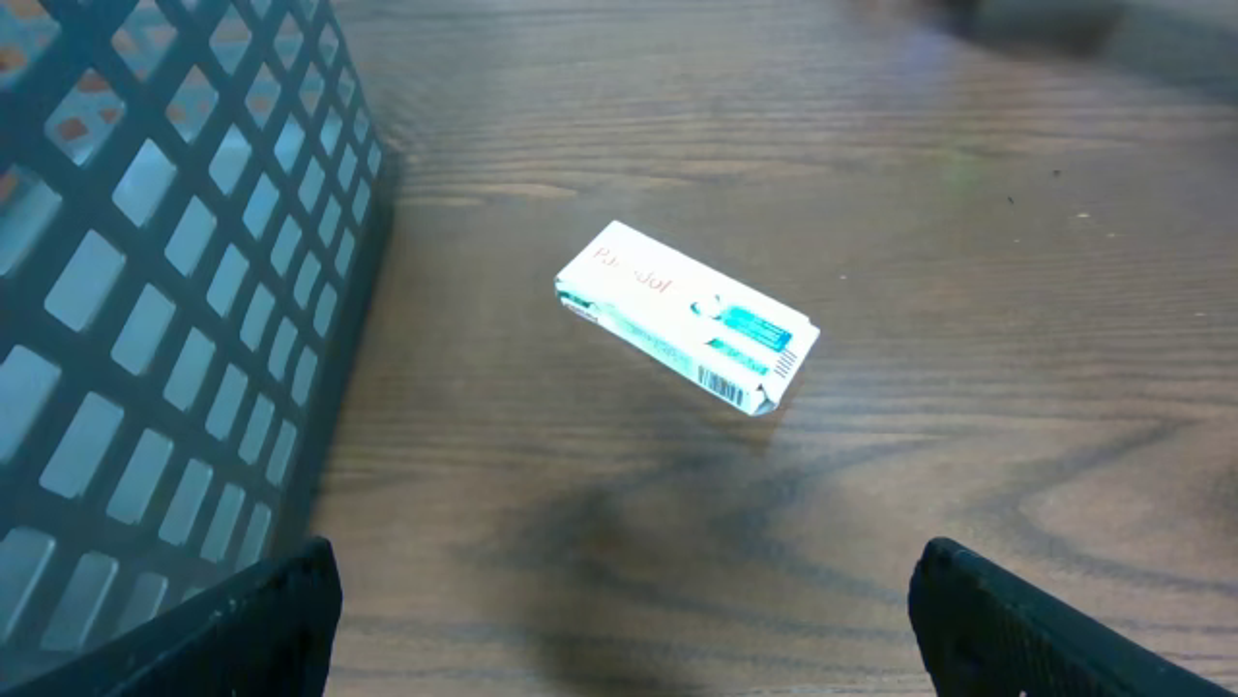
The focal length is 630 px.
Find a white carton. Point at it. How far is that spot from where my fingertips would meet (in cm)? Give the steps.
Where the fingertips would meet: at (620, 573), depth ≈ 9.5 cm
White carton: at (687, 320), depth ≈ 30.9 cm
Forward = object depth - fingertip depth = 30.9 - 9.5 = 21.4 cm
Right of the fingertips ≈ 3.1 cm
Down from the fingertips ≈ -4.8 cm
Distance = sqrt(forward^2 + right^2 + down^2) = sqrt(21.4^2 + 3.1^2 + (-4.8)^2) = 22.1 cm
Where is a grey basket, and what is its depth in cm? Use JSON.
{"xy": [153, 289], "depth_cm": 18.5}
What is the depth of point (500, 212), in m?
0.39
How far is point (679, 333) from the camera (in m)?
0.31
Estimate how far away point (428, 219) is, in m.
0.40
